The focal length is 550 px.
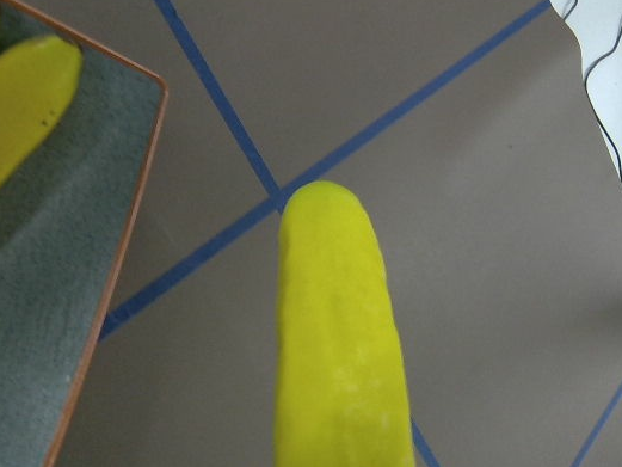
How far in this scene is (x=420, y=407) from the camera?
450 mm

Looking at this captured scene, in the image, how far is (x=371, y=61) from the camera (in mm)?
444

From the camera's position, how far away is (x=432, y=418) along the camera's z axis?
1.498 ft

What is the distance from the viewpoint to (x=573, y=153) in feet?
1.930

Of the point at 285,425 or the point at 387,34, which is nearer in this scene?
the point at 285,425

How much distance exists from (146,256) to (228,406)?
112 mm

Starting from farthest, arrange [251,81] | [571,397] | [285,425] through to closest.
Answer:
[571,397] → [251,81] → [285,425]

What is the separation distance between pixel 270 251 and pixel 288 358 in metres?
0.233

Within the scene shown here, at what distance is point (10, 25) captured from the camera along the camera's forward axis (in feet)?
0.836

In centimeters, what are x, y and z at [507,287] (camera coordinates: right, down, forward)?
(18.4, 5.0, 51.9)

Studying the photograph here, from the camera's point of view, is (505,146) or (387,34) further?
(505,146)

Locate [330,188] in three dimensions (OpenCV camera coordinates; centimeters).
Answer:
(0.7, -1.6, 19.3)

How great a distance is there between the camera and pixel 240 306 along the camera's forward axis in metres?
0.368

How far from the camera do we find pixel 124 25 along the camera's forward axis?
339 mm

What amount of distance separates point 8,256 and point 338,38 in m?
0.283

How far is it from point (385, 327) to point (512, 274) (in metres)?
0.403

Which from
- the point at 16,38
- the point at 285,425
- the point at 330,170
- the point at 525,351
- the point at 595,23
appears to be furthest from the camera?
the point at 595,23

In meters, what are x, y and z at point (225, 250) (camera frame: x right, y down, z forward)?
(-0.057, 0.011, 0.365)

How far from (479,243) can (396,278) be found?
0.103 m

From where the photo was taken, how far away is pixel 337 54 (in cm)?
42.6

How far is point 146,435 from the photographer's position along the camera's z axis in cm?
32.8

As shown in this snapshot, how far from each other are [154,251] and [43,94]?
4.74 inches

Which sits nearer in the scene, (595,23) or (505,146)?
(505,146)
